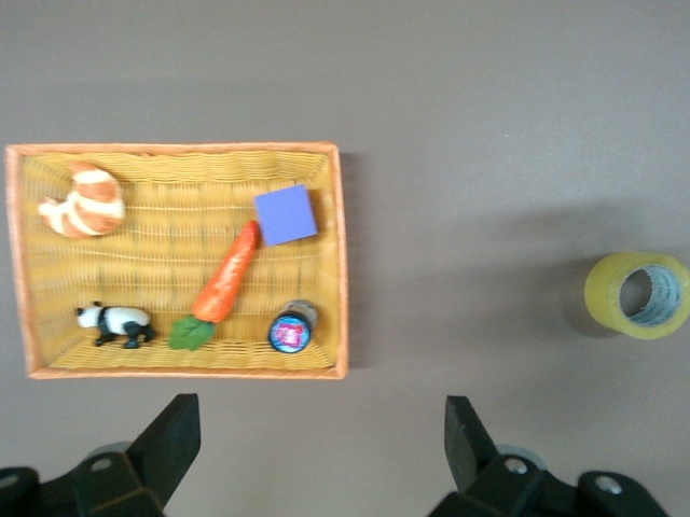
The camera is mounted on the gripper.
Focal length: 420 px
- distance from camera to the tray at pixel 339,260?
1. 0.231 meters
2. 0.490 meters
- 2. 0.490 meters
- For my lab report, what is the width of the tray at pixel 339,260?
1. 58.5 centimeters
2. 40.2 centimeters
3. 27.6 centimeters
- 3. 27.6 centimeters
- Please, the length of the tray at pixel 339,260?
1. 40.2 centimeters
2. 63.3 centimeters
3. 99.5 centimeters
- 1. 40.2 centimeters
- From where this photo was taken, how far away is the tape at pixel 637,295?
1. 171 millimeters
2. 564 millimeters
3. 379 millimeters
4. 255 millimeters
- 2. 564 millimeters
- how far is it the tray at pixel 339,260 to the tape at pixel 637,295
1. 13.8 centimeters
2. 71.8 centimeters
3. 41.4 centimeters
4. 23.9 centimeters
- 3. 41.4 centimeters
